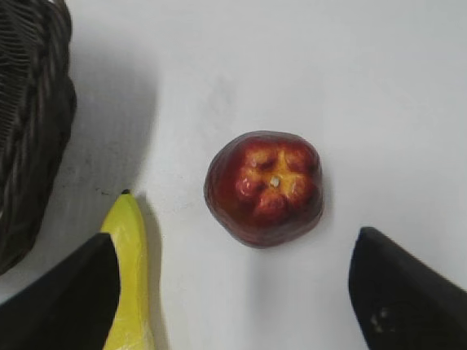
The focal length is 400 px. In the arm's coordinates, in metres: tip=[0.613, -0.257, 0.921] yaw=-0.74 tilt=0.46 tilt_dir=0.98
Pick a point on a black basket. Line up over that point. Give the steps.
Black basket: pixel (15, 129)
Where the gripper would land: (245, 234)
Error right in the picture ~ -0.094 m
Error up in the picture ~ 0.048 m
Picture right, in the arm's axes = (cos(yaw), sin(yaw)) = (cos(-0.74), sin(-0.74)) = (0.738, -0.674)
Picture up, in the arm's axes = (-sin(yaw), cos(yaw)) = (0.674, 0.738)
Move = error right * picture right + error up * picture up = -0.094 * (0.738, -0.674) + 0.048 * (0.674, 0.738) = (-0.037, 0.099) m
Target = tip + move = (0.613, -0.257) + (-0.037, 0.099) = (0.576, -0.158) m
Distance to move = sqrt((-0.037)**2 + 0.099**2) = 0.106 m
Lined up before the move (within 0.02 m)? 0.106 >= 0.02, so no
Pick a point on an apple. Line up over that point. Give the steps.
Apple: pixel (264, 188)
Where the gripper would land: (245, 234)
Error right in the picture ~ 0.010 m
Error up in the picture ~ 0.024 m
Picture right, in the arm's axes = (cos(yaw), sin(yaw)) = (cos(-0.74), sin(-0.74)) = (0.738, -0.674)
Picture up, in the arm's axes = (-sin(yaw), cos(yaw)) = (0.674, 0.738)
Move = error right * picture right + error up * picture up = 0.010 * (0.738, -0.674) + 0.024 * (0.674, 0.738) = (0.024, 0.011) m
Target = tip + move = (0.613, -0.257) + (0.024, 0.011) = (0.637, -0.246) m
Distance to move = sqrt(0.024**2 + 0.011**2) = 0.026 m
Lined up before the move (within 0.02 m)? 0.026 >= 0.02, so no
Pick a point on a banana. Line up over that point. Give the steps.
Banana: pixel (132, 302)
Where the gripper would land: (245, 234)
Error right in the picture ~ -0.066 m
Error up in the picture ~ -0.042 m
Picture right, in the arm's axes = (cos(yaw), sin(yaw)) = (cos(-0.74), sin(-0.74)) = (0.738, -0.674)
Picture up, in the arm's axes = (-sin(yaw), cos(yaw)) = (0.674, 0.738)
Move = error right * picture right + error up * picture up = -0.066 * (0.738, -0.674) + (-0.042) * (0.674, 0.738) = (-0.077, 0.013) m
Target = tip + move = (0.613, -0.257) + (-0.077, 0.013) = (0.536, -0.244) m
Distance to move = sqrt((-0.077)**2 + 0.013**2) = 0.078 m
Lined up before the move (within 0.02 m)? 0.078 >= 0.02, so no
